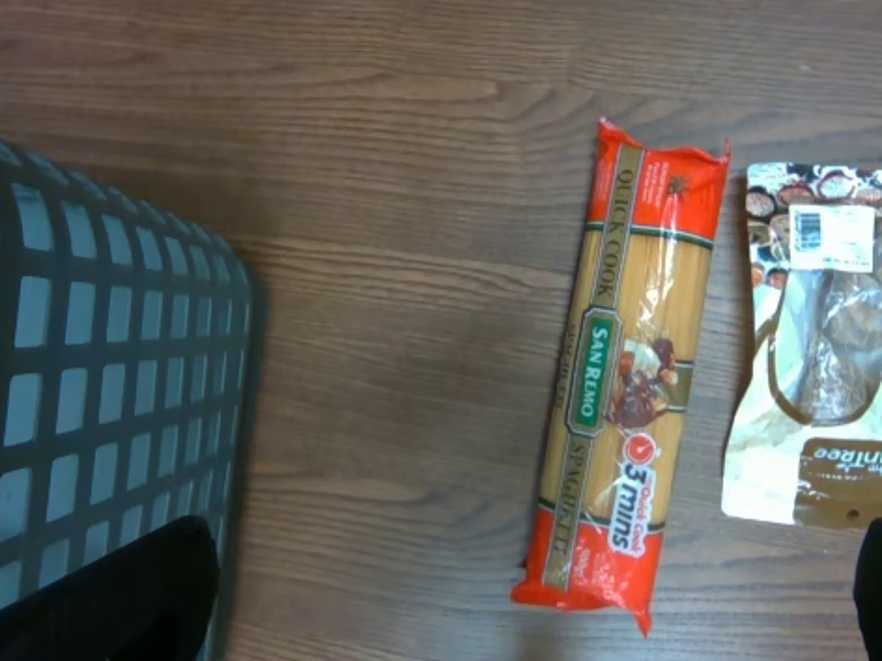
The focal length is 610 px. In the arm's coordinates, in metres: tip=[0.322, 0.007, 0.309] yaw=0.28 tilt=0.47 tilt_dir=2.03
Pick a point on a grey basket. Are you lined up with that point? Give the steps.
Grey basket: pixel (90, 299)
Spot straight below the gripper: (567, 393)
Error right in the picture: about -0.189 m
Error up in the picture: about 0.047 m
Picture right, in the arm's axes = (cos(yaw), sin(yaw)) = (cos(0.28), sin(0.28)) = (0.961, 0.276)
Picture up, in the arm's axes = (-sin(yaw), cos(yaw)) = (-0.276, 0.961)
Move = error right * picture right + error up * picture up = -0.189 * (0.961, 0.276) + 0.047 * (-0.276, 0.961) = (-0.195, -0.007) m
Target = tip + move = (0.322, 0.007) + (-0.195, -0.007) = (0.127, 0.000) m
Distance to move = sqrt((-0.195)^2 + (-0.007)^2) = 0.195 m
Lined up (within 0.02 m)? 0.195 >= 0.02, so no
